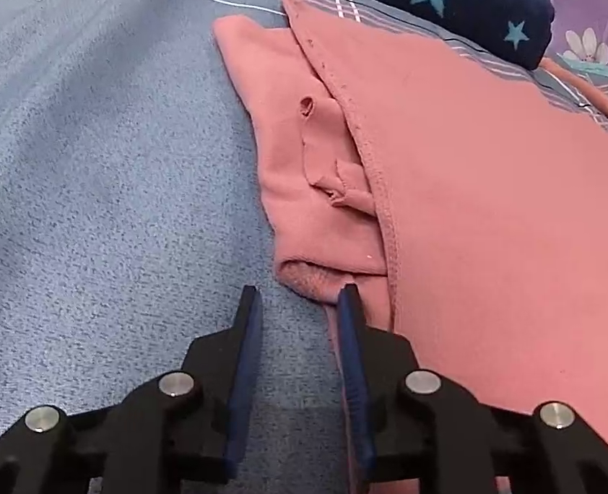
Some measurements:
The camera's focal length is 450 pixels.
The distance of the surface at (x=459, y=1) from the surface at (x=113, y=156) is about 36 cm.
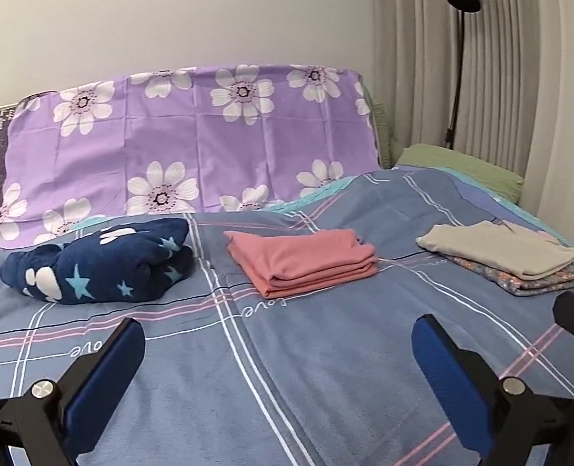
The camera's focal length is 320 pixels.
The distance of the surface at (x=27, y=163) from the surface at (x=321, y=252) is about 102 cm.
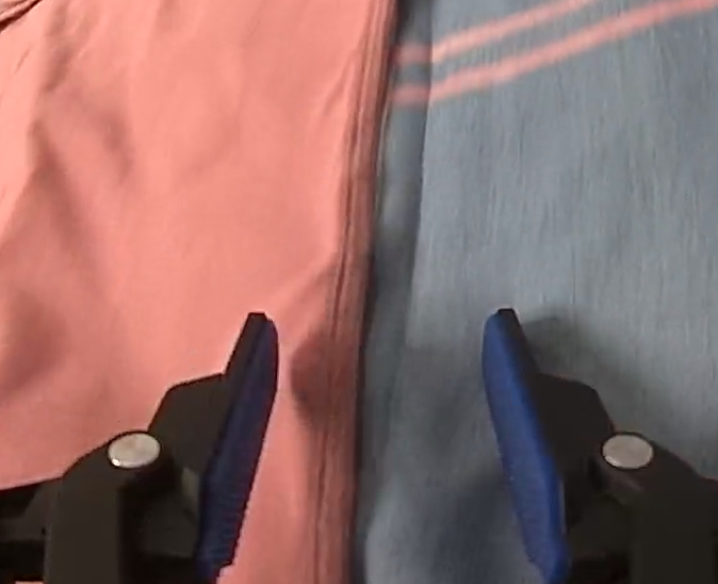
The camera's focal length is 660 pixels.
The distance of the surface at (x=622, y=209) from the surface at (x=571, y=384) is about 4 cm.
